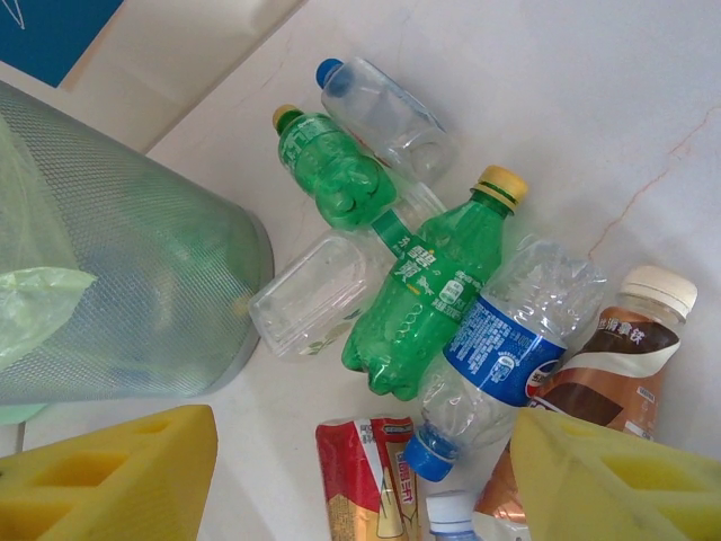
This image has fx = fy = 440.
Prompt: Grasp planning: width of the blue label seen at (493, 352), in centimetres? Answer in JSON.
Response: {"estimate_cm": 5.0}

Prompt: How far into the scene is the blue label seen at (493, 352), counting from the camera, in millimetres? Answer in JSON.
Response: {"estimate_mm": 235}

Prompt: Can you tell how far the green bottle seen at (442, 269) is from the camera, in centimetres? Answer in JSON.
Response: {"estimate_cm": 26.2}

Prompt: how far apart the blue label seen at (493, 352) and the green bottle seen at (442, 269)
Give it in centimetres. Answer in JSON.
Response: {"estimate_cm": 5.6}

